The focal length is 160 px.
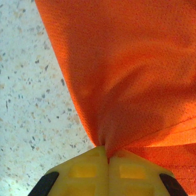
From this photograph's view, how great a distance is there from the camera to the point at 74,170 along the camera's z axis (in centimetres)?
6.8

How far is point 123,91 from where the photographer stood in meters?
0.088

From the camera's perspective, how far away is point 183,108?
0.258 ft

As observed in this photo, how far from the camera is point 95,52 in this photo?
0.090 m

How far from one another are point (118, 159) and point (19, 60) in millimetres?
88

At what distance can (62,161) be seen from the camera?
10.8cm

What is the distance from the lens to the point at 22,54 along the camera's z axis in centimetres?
10.6

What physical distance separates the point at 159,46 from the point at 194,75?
23mm

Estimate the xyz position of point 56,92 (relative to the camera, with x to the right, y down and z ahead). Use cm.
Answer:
(-2.6, -0.3, 10.2)

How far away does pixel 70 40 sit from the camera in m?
0.092

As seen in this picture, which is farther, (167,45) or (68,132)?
(68,132)

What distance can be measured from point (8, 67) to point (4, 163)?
0.238ft

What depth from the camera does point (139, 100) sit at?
0.085 meters

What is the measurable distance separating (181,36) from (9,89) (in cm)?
11.1

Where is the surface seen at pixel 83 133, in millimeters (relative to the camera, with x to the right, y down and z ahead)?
(-9, 22, 100)

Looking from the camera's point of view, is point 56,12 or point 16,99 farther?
point 16,99
